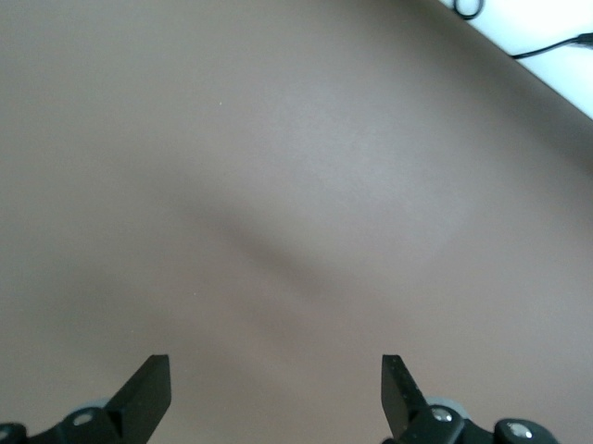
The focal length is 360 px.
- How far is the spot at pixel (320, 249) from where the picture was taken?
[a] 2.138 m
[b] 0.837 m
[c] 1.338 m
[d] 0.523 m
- d
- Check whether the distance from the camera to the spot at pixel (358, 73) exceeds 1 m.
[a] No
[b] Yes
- a
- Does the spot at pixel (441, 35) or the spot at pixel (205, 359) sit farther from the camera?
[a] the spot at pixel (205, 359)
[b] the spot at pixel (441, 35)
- a
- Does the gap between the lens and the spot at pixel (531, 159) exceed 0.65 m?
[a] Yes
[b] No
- b
